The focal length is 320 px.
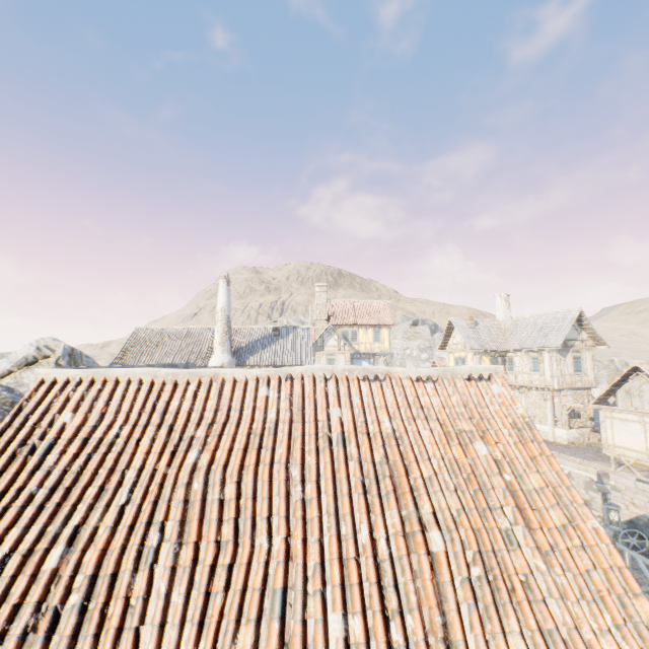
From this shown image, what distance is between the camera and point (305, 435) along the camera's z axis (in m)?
4.68

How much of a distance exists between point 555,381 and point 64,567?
2893 cm

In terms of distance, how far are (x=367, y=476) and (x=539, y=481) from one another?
2.27 metres

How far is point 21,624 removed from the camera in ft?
9.66

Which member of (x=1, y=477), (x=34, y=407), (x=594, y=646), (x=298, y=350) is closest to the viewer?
(x=594, y=646)

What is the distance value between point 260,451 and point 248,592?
4.95ft

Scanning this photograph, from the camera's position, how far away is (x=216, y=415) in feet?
15.9

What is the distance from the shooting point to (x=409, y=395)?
5340 millimetres

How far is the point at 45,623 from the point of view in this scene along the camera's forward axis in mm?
2982

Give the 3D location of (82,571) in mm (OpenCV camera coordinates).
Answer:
(-2482, 2534, 3330)

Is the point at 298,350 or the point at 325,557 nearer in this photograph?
the point at 325,557

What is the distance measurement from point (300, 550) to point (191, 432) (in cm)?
213

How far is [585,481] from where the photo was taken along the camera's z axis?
1888 centimetres

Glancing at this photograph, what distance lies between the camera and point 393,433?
4719 millimetres

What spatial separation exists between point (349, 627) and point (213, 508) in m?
1.84

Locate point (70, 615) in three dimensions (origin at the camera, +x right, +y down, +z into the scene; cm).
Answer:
(-238, 273, 304)

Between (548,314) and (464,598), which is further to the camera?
(548,314)

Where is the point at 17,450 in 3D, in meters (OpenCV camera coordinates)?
(-4.01, 1.65, 4.25)

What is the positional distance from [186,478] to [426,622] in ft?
9.90

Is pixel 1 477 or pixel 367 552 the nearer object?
pixel 367 552

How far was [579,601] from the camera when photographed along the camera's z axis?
3348 mm

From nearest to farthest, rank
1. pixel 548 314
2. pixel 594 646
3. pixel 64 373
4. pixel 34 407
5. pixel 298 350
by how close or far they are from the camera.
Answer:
pixel 594 646, pixel 34 407, pixel 64 373, pixel 298 350, pixel 548 314

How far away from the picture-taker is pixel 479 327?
30.0 meters
